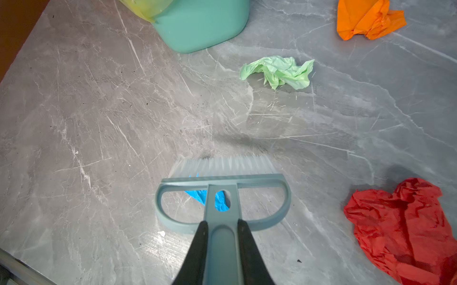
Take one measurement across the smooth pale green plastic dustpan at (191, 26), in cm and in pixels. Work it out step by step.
True span ≈ 16.4 cm
Opposite edges: (154, 26), (244, 26)
Span in pixels = 244 − 154 = 90 px
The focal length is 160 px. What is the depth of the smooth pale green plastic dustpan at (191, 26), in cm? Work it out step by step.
Distance from the camera = focal length × true span / span in pixels = 160 × 16.4 / 90 = 29.2 cm
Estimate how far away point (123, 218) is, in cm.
26.8
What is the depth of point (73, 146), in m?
0.338
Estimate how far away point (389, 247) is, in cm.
17.4
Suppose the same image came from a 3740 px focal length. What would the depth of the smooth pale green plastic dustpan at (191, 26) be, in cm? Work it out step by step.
Distance from the camera = focal length × true span / span in pixels = 3740 × 16.4 / 90 = 681.5 cm
